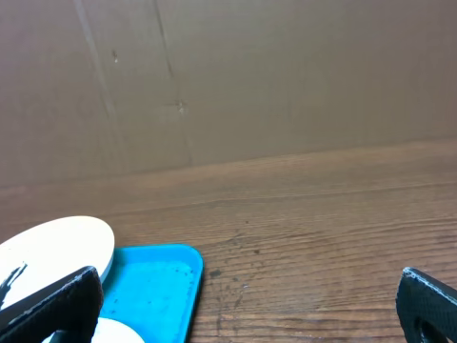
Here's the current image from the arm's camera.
Q: Sideways, where's the white plate at [36, 257] compared to the fingertips?
[1] 28 centimeters right
[2] 28 centimeters left
A: 2
Q: side-to-side offset of the tray at [160, 276] from fingertips
[1] 10 centimeters left
[2] 10 centimeters right
A: 1
Q: What distance along the pointing axis separates the jaws from the tray at [160, 276]?
[1] 12 centimeters
[2] 20 centimeters
[3] 4 centimeters
[4] 7 centimeters
A: 2
Q: Approach-axis distance from fingertips to the white plate at [36, 257], please.
[1] 12 centimeters
[2] 24 centimeters
[3] 6 centimeters
A: 2
